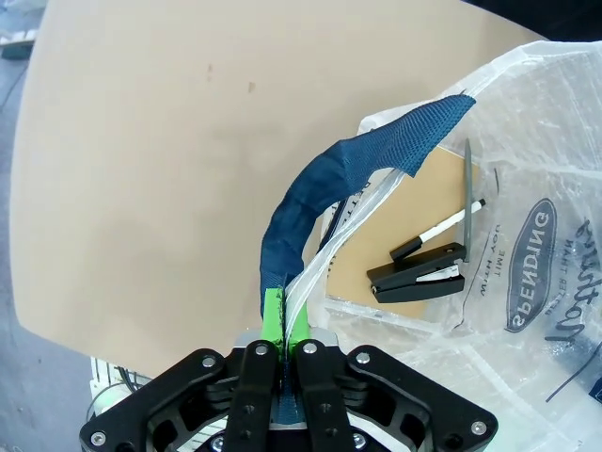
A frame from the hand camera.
Q: Point (169, 323) closer than 0.2 m to the lens? (Y/N)
A: N
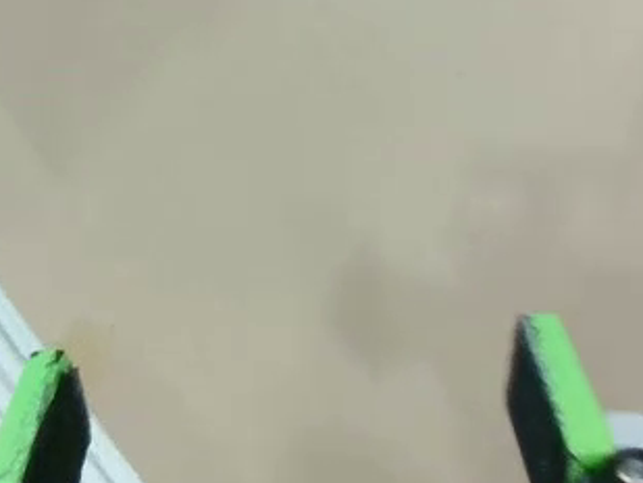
Q: Point (46, 159) closer than 0.2 m to the lens? (Y/N)
A: N
